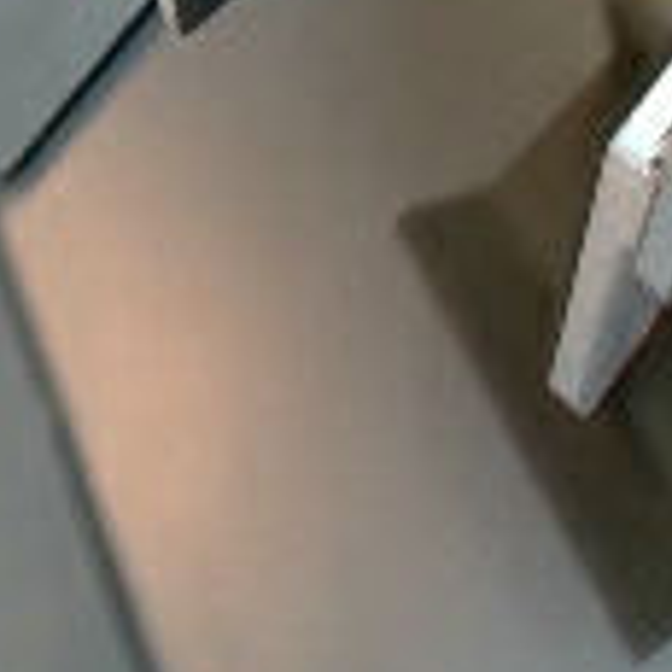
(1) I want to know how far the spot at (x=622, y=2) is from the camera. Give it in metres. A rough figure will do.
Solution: 0.25 metres
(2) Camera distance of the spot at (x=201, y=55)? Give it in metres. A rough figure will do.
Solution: 0.37 metres
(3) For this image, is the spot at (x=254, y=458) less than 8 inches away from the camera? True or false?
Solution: False
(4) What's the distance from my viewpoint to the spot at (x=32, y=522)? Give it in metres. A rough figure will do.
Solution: 0.34 metres
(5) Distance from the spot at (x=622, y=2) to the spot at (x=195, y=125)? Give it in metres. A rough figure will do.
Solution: 0.18 metres
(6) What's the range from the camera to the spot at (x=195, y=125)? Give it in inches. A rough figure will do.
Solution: 14 inches
